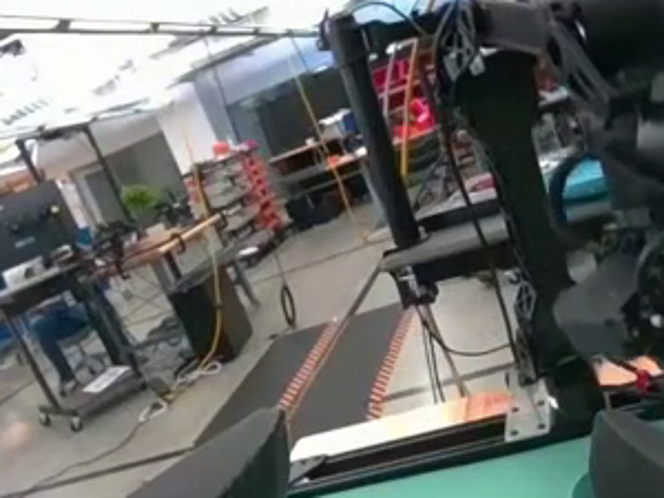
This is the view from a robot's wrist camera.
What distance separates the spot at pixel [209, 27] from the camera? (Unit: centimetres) About 539.7 centimetres.
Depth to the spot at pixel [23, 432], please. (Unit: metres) Estimated at 4.734 metres.
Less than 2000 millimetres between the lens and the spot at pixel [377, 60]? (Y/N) Y
